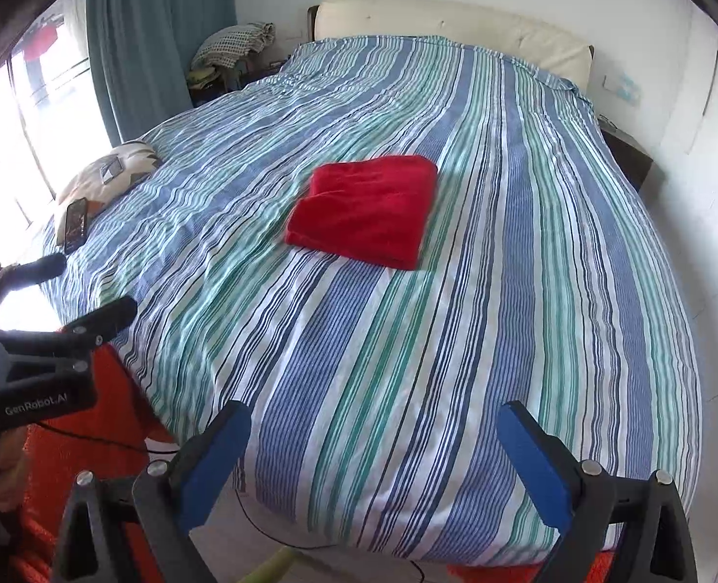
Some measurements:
Which would the camera see as farther away: the spot at (217,278) or the spot at (428,484)?
Answer: The spot at (217,278)
How far into the scene is the spot at (193,184), counting from the camera?
Answer: 55.2 centimeters
Looking at this photo, what's the depth of the spot at (582,439)?
Answer: 22.5 centimeters
Tell me if the spot at (480,563) is beyond 10 centimeters from the camera.
Answer: Yes
what depth is the spot at (375,346) at
Answer: 30.6 centimeters
Depth of the spot at (264,363) from the viewer?
Answer: 30.3 centimeters
Any idea how far the spot at (582,439) is from the spot at (375,346)?
Answer: 25.3 centimeters
